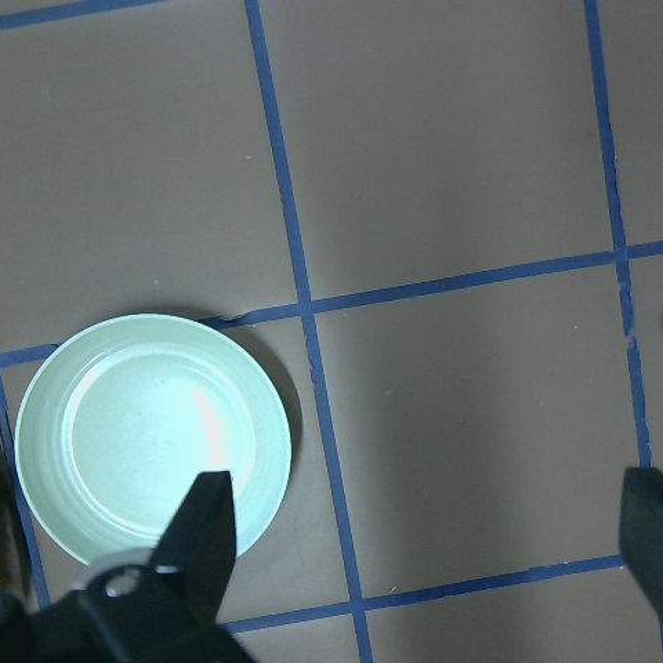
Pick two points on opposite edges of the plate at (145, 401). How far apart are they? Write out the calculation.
True span: about 18.6 cm
Edge pixels: (16, 444), (287, 429)
Span in pixels = sqrt((287 - 16)^2 + (444 - 429)^2) = 271 px
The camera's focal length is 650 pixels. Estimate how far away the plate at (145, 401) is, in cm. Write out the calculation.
Distance from the camera = focal length * true span / span in pixels = 650 * 18.6 / 271 = 44.6 cm
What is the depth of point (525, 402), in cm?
47.7
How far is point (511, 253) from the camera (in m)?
0.466
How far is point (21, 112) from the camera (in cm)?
44.8
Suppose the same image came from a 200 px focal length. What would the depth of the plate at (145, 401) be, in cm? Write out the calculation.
Distance from the camera = focal length * true span / span in pixels = 200 * 18.6 / 271 = 13.7 cm
